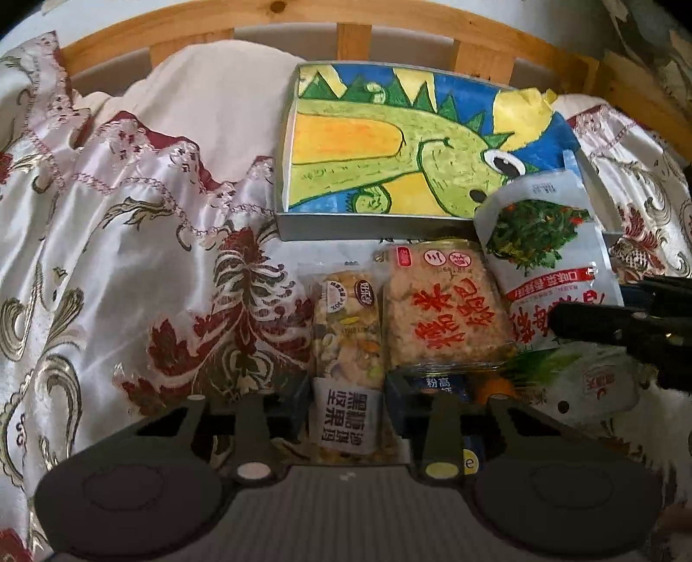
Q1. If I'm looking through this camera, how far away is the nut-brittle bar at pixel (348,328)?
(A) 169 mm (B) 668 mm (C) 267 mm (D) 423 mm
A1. (A) 169 mm

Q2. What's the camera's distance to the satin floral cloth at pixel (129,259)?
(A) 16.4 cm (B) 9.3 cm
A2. (A) 16.4 cm

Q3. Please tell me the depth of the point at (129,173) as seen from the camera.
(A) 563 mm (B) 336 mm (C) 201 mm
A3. (C) 201 mm

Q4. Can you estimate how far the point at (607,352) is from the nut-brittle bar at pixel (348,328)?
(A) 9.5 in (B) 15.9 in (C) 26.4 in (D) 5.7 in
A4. (D) 5.7 in

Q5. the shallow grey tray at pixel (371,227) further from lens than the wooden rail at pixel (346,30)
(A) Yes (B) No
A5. (B) No

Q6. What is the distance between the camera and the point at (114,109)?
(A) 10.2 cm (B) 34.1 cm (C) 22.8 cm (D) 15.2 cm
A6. (C) 22.8 cm

